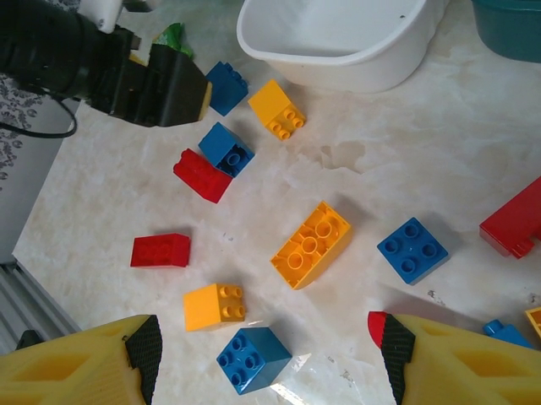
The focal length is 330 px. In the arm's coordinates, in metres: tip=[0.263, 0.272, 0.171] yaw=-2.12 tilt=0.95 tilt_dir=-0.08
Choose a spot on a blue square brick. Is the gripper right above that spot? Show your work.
Blue square brick: pixel (254, 358)
Where the gripper would land: (401, 329)
Gap right in the image ≈ -0.091 m
Gap up in the image ≈ -0.018 m
Image right, in the arm's axes = (cos(yaw), sin(yaw)) = (cos(-2.12), sin(-2.12)) = (-0.522, -0.853)
Image up, in the arm's axes = (-sin(yaw), cos(yaw)) = (0.853, -0.522)
Move = gap right × image right + gap up × image up = -0.091 × (-0.522, -0.853) + (-0.018) × (0.853, -0.522) = (0.032, 0.087) m
New position = tip + move = (0.263, 0.272) + (0.032, 0.087) = (0.295, 0.359) m
Distance to move = √(0.032² + 0.087²) = 0.093 m
Lined up (within 0.02 m)? 0.093 ≥ 0.02, so no
